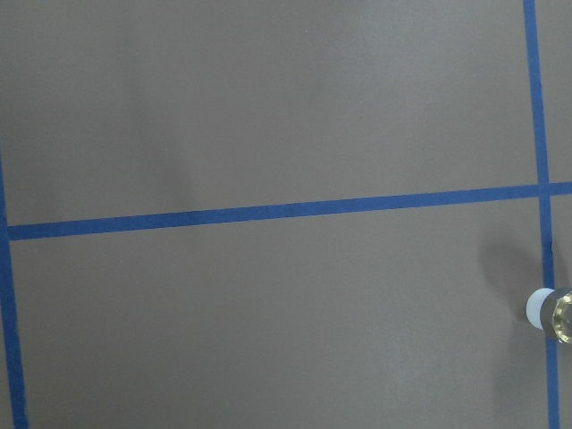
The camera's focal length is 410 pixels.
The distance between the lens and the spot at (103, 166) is 0.286m.
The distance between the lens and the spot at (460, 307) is 0.323m.
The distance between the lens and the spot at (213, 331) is 0.300m.
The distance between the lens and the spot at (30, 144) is 0.280m.
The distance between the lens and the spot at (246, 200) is 0.299m.
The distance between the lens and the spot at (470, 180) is 0.321m.
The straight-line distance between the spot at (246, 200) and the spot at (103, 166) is 0.101m.
